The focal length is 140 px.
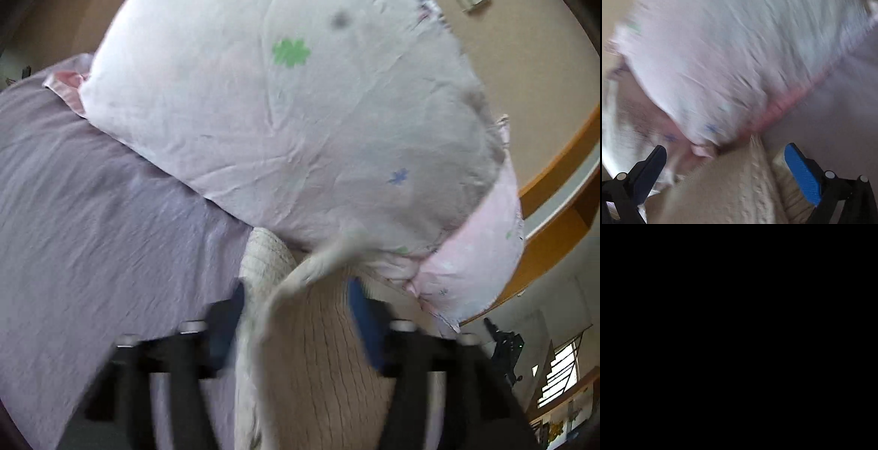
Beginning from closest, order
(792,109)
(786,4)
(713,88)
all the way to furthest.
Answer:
(786,4), (713,88), (792,109)

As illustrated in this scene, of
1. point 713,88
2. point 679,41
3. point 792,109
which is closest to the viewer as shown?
point 679,41

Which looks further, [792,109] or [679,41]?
[792,109]

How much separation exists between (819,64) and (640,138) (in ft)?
1.218

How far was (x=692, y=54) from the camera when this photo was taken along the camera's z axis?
14.9cm

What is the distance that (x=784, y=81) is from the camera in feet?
0.605

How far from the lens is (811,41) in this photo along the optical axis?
0.479ft

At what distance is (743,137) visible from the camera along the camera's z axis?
25.6cm

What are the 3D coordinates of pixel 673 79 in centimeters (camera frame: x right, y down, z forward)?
(-9.0, -4.4, 17.4)

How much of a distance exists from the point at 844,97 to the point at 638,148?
402 mm

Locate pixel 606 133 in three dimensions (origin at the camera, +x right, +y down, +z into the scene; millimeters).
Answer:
(-359, 65, 251)

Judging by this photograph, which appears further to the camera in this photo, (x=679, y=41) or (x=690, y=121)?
(x=690, y=121)

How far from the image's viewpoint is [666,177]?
0.295 meters

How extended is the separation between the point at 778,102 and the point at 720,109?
0.091 meters

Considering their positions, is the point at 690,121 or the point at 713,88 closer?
the point at 713,88

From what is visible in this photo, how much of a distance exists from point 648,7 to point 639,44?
6.2 cm

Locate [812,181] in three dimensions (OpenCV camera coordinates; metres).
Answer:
(0.043, 0.040, 0.068)

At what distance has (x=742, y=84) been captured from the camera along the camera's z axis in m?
0.175

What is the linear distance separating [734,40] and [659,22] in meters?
0.104

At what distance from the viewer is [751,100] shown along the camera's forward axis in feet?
0.635

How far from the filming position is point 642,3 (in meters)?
0.129

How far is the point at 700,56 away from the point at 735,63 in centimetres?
4.2

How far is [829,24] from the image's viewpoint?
0.130 metres
